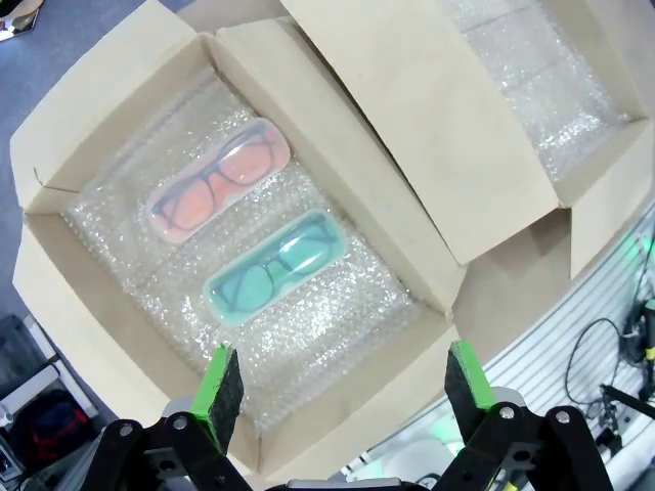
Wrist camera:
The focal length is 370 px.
the mint green case at (303, 248) max extent - 16 cm.
the mint green case at (303, 248)_width - 6 cm.
the mint green case at (303, 248) distance to camera - 38 cm.
